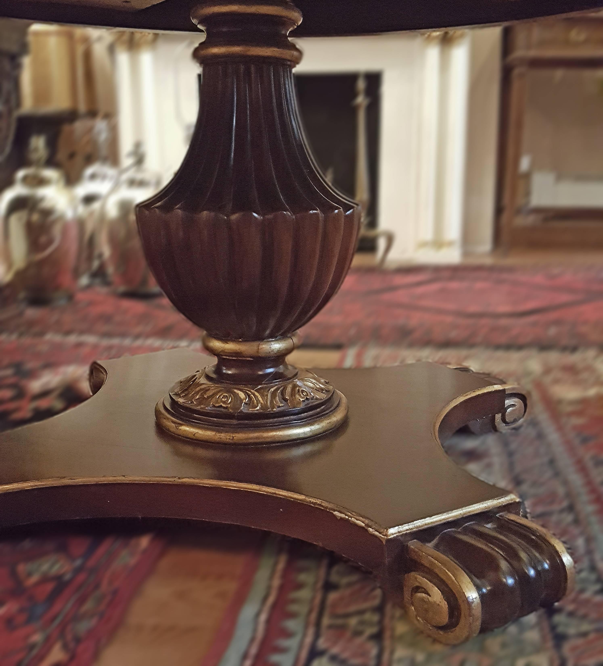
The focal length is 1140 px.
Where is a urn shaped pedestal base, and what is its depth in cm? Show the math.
Position in the image: (251, 397)
Opposite edges: (156, 404), (343, 395)
Size in the image = sqrt((343 - 156)^2 + (404 - 395)^2) = 187 px
Actual size: about 21.8 cm
Distance = focal length * actual size / size in the image = 1140 * 21.8 / 187 = 132.9 cm
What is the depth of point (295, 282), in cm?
129.7
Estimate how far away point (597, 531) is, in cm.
128.2
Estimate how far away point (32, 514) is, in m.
1.244
